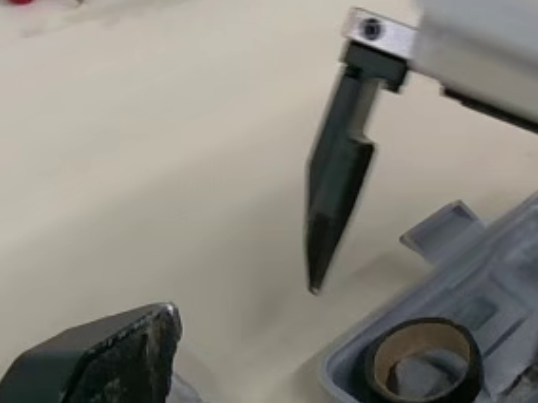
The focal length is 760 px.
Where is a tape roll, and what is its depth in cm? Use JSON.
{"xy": [428, 335], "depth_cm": 28.9}
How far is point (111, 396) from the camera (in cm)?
7.8
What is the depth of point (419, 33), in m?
0.145
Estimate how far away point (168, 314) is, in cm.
10.1
